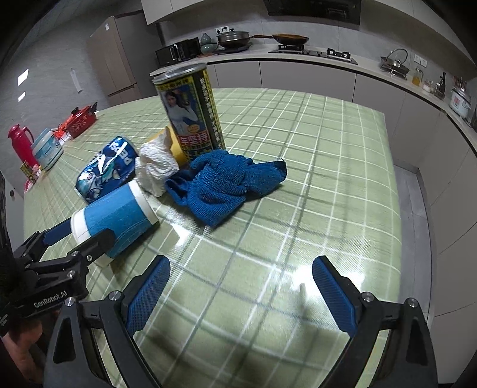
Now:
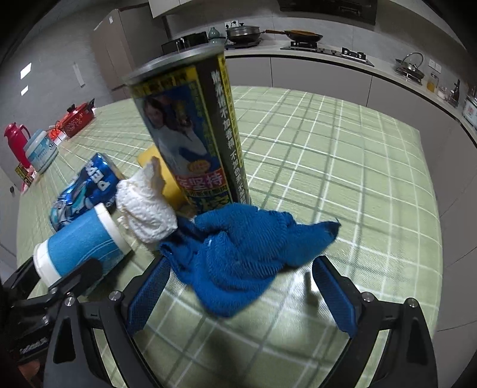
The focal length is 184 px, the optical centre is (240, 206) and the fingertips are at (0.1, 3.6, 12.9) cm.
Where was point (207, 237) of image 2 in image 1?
[198, 172]
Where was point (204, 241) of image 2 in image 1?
[196, 175]
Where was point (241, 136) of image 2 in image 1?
[224, 123]
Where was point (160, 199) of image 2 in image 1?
[169, 152]
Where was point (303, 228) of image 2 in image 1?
[259, 165]
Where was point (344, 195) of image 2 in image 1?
[299, 155]
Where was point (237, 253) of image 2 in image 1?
[215, 174]
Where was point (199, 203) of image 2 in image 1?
[193, 155]
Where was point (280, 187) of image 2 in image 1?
[250, 153]
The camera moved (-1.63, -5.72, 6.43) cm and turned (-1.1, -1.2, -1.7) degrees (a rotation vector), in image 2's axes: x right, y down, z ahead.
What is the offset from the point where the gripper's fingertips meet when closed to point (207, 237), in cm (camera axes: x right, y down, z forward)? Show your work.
In image 1: (198, 172)
Lens distortion: small
Without the rotation = (198, 172) rotated by (1.1, 1.2, 1.7) degrees = (203, 167)
Disparity in y = 167 - 237 = -70 px
Pixels from centre = 167 - 206 = -39 px
Depth = (focal length * move down - pixels from centre * move ahead) / disparity = (184 * (-5.72) - (-39) * 6.43) / (-70) = (-1052.48 - (-250.77)) / (-70) = -801.71 / (-70) = 11.5 cm
Right of the camera = (x - centre x) * depth / focal length = (207 - 240) * 11.5 / 184 = -2.1 cm
Down from the camera = (y - centre y) * depth / focal length = (237 - 206) * 11.5 / 184 = 1.9 cm
From the fingertips = (right, down, depth) - fingertips = (-2.1, 1.9, 11.5) - (0.1, 3.6, 12.9) = (-2.2, -1.7, -1.4) cm
Would the fingertips close on that exact spot? no
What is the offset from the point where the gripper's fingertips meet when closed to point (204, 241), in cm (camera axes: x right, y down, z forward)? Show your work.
In image 1: (196, 175)
Lens distortion: small
Without the rotation = (196, 175) rotated by (1.1, 1.2, 1.7) degrees = (201, 170)
Disparity in y = 170 - 241 = -71 px
Pixels from centre = 170 - 206 = -36 px
Depth = (focal length * move down - pixels from centre * move ahead) / disparity = (184 * (-5.72) - (-36) * 6.43) / (-71) = (-1052.48 - (-231.48)) / (-71) = -821 / (-71) = 11.6 cm
Right of the camera = (x - centre x) * depth / focal length = (204 - 240) * 11.6 / 184 = -2.3 cm
Down from the camera = (y - centre y) * depth / focal length = (241 - 206) * 11.6 / 184 = 2.2 cm
From the fingertips = (right, down, depth) - fingertips = (-2.3, 2.2, 11.6) - (0.1, 3.6, 12.9) = (-2.4, -1.4, -1.3) cm
Would the fingertips close on that exact spot? maybe
